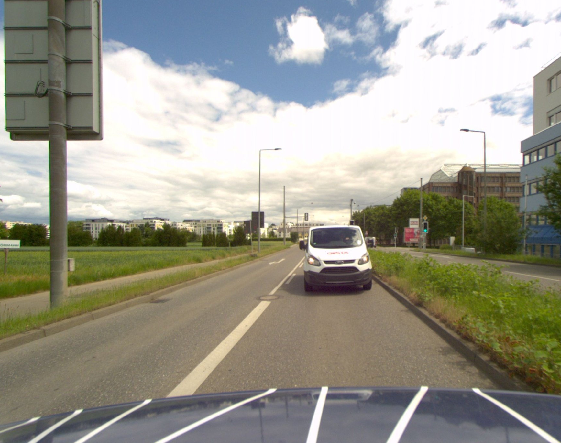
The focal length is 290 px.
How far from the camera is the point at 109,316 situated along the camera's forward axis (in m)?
6.97

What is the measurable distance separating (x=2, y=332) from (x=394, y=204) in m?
76.3

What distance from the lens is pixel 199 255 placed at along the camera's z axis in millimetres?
32577

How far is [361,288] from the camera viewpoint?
8627 millimetres

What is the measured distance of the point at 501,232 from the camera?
63.0 feet

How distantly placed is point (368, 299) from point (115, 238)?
7433 cm

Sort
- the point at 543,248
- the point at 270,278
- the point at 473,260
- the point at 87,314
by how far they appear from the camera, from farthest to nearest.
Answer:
the point at 543,248 → the point at 473,260 → the point at 270,278 → the point at 87,314

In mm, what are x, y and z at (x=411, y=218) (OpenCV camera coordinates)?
(29228, -642, 61835)

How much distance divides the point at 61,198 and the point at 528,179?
41.5m

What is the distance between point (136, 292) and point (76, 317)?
215 centimetres

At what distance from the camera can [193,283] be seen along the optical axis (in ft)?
36.3

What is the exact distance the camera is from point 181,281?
10721 mm

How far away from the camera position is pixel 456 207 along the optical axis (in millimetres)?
55856

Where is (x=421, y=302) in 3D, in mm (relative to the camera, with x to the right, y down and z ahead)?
(2752, 1556, 5264)

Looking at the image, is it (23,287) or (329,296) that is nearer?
(329,296)

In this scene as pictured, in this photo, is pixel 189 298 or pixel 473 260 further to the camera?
pixel 473 260

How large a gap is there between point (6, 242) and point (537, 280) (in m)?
25.6

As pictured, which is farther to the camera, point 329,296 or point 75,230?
point 75,230

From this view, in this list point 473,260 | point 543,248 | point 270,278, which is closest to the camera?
point 270,278

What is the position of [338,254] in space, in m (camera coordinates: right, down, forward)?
(1.66, 0.92, 8.02)

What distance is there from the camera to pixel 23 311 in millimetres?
10827

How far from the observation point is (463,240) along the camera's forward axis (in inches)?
1536

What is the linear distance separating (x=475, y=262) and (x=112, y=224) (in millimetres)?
73921
